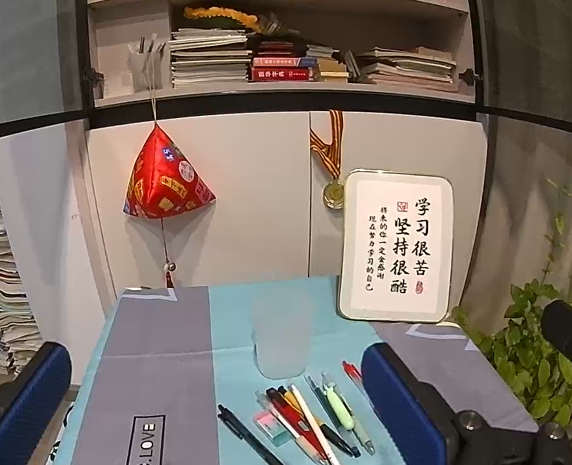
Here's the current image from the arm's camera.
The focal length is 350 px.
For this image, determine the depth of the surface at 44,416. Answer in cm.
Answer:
7.0 centimetres
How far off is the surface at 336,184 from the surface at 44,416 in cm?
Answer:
79.7 centimetres
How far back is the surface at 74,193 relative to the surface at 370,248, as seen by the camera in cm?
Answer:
11.2 centimetres
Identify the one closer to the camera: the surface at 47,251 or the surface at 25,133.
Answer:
the surface at 25,133
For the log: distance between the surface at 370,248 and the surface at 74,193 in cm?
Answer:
62.5 centimetres
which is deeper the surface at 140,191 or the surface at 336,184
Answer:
the surface at 336,184
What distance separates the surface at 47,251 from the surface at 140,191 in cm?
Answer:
33.8 centimetres
